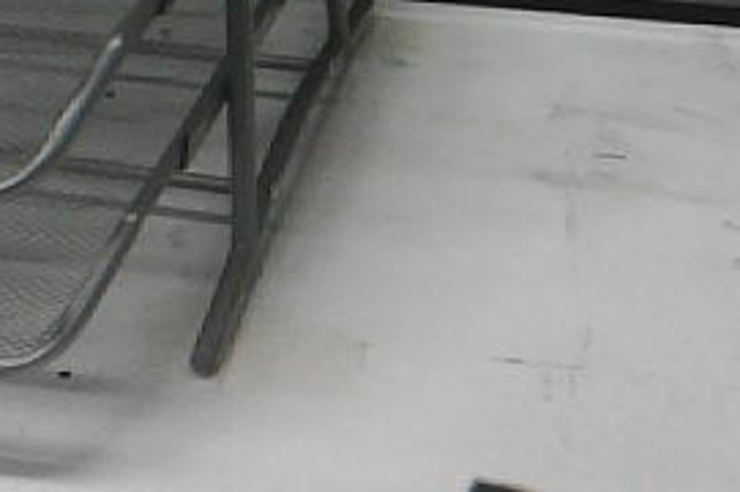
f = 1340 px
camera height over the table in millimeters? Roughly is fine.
The camera is at 316 mm.
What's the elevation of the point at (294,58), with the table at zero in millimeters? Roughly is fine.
It's 19 mm up.
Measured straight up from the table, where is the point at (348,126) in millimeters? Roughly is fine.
It's 0 mm up.
